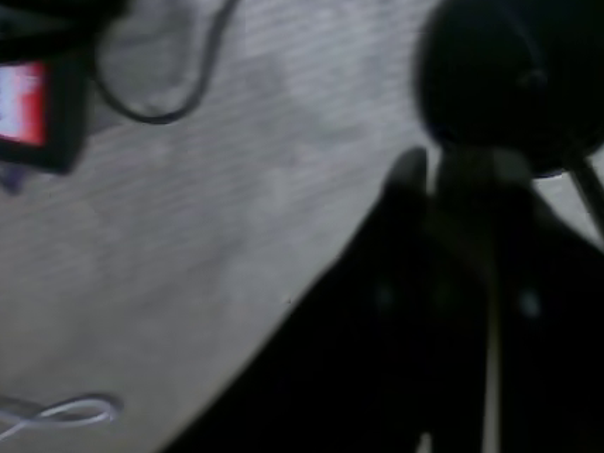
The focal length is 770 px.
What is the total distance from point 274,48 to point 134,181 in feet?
0.186

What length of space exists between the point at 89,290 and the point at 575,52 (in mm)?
163

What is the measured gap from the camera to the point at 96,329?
26.5 centimetres

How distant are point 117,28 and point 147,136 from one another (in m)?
0.030

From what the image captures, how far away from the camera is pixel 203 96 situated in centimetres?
22.4

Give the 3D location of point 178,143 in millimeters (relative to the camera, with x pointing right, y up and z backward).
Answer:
(-32, 23, -231)

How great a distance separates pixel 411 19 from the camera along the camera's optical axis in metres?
0.210

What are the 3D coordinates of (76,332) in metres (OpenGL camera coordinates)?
(-0.069, -0.034, -0.265)

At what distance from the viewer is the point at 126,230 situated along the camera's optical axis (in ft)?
0.806

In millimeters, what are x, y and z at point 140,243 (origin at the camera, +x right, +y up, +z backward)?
(-46, -6, -248)

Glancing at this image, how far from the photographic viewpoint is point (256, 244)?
24.8cm

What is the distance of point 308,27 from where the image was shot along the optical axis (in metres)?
0.213

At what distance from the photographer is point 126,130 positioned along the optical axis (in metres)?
0.230

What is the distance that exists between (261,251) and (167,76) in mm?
60

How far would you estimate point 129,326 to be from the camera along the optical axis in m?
0.265

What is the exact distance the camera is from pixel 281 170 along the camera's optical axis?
0.235m
